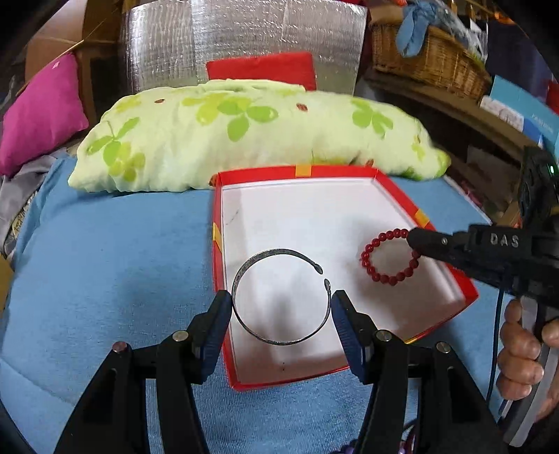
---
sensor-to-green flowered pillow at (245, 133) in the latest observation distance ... 10.9 inches.
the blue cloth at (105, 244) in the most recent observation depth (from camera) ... 8.6 inches.
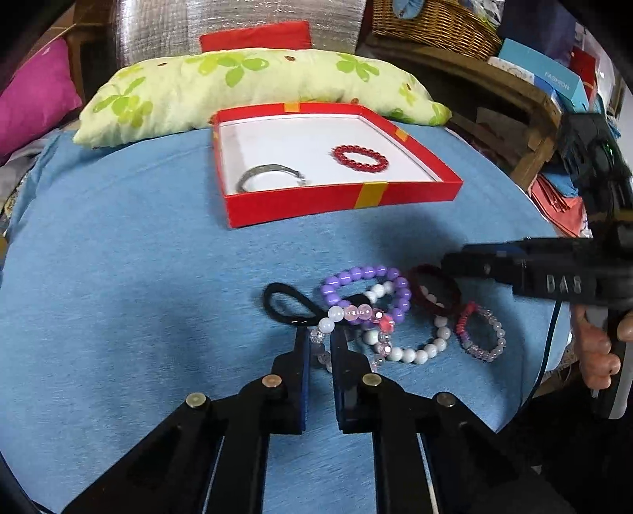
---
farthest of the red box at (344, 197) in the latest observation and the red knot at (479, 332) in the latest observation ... The red box.
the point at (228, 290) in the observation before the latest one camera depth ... 7.3 inches.
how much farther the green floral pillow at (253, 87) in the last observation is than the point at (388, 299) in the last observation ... 5.6 inches.
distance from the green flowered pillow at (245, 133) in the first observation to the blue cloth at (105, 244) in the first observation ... 9.8 inches.
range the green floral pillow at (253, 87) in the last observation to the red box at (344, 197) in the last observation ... 11.6 inches.
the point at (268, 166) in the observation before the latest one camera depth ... 12.3 inches.
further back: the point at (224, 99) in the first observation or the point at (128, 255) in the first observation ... The point at (224, 99) in the first observation.
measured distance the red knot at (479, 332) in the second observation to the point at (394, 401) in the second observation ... 5.6 inches.
